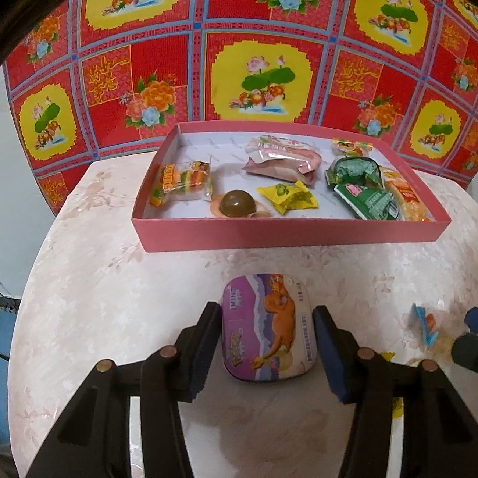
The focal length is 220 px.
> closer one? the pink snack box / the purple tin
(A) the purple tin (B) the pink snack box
(A) the purple tin
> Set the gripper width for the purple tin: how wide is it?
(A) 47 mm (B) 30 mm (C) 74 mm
(A) 47 mm
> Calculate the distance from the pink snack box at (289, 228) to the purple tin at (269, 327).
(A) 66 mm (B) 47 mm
(A) 66 mm
